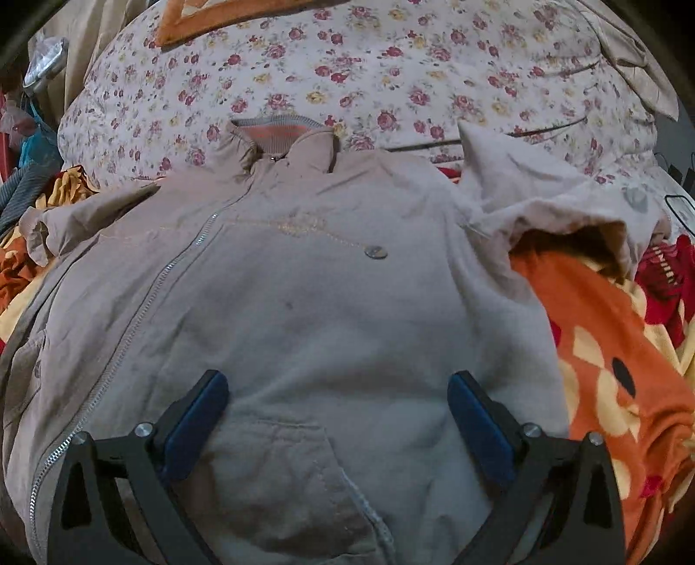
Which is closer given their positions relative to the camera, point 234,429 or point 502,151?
point 234,429

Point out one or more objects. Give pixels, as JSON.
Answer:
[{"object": "floral sheet", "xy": [391, 65]}]

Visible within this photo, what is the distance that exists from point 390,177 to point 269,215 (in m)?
0.122

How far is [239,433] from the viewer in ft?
0.302

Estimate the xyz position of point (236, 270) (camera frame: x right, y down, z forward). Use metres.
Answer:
(-0.066, -0.017, 0.167)

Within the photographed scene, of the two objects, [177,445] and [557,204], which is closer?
[177,445]

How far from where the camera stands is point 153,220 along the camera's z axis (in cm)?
24.2

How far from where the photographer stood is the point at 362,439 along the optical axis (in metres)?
0.093

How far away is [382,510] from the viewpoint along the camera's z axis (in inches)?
2.83

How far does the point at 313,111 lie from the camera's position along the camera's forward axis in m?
0.298

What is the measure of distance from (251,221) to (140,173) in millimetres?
381

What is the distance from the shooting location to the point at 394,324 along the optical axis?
130 millimetres

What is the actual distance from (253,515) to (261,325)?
0.302 feet

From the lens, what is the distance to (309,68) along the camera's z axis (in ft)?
0.932

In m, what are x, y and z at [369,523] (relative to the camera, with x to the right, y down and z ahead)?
(0.012, 0.080, 0.068)

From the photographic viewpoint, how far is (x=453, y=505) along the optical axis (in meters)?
0.067

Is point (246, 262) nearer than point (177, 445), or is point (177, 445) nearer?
point (177, 445)

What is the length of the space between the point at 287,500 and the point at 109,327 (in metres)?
0.157
